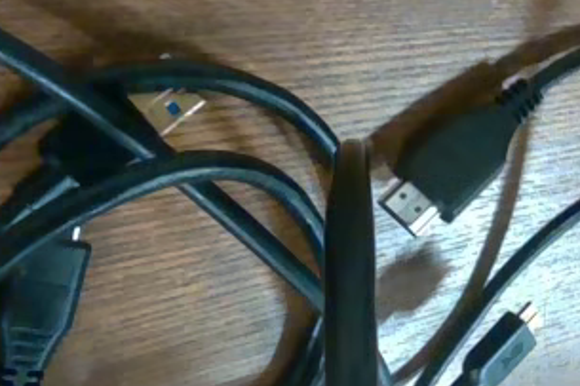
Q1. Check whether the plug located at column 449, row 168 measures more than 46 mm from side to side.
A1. No

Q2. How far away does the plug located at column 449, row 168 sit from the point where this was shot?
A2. 163 mm

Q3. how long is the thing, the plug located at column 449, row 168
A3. 50 mm

